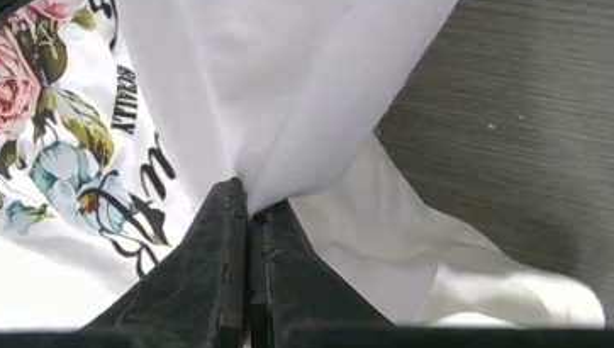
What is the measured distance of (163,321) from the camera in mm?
79

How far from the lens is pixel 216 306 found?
8.4 centimetres

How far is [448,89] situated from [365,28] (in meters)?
0.14

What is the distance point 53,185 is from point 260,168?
0.25 m

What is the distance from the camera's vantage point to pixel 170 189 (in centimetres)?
33.5

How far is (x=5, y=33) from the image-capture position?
13.47 inches

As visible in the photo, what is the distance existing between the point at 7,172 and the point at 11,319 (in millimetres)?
91

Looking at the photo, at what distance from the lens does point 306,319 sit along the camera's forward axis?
8.1 centimetres

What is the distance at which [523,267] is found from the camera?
0.898 ft

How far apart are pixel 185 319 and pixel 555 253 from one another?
9.56 inches

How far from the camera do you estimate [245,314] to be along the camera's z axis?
0.08 meters

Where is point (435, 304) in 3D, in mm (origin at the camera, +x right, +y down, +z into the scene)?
(44, 45, 264)

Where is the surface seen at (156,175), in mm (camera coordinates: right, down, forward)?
(-69, 1, 335)

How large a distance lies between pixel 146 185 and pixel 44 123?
0.07 meters

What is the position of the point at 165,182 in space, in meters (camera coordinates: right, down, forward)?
(-0.066, 0.004, 0.335)

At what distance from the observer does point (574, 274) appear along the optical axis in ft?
0.97

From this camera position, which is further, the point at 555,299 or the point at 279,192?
the point at 555,299

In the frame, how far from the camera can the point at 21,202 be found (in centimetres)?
37.6

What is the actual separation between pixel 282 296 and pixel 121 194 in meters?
0.27
